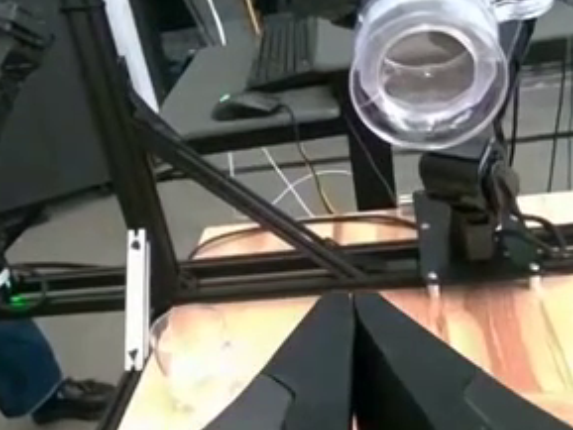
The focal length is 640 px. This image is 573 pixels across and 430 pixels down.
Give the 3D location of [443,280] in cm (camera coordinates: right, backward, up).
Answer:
(17.1, -69.8, -7.1)

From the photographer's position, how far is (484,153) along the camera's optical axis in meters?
0.64

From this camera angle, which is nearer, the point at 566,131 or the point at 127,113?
the point at 127,113

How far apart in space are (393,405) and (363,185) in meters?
1.08

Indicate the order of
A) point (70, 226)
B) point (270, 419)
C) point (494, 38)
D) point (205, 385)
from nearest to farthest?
point (270, 419)
point (494, 38)
point (205, 385)
point (70, 226)

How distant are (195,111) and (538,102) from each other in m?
2.60

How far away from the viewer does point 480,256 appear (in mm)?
703

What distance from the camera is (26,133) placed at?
2.92 m

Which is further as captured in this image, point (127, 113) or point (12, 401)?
point (12, 401)

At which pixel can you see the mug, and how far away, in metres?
[431,48], 0.306 metres

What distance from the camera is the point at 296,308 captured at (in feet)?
2.38

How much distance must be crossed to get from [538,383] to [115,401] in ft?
1.32

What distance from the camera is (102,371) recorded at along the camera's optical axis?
191.1cm

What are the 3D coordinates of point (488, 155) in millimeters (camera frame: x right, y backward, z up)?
(204, -644, 60)

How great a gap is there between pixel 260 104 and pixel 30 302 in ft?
1.66

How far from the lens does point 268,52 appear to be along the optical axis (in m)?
1.35

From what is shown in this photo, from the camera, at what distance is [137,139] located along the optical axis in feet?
2.24

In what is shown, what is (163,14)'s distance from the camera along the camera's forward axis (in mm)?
3584
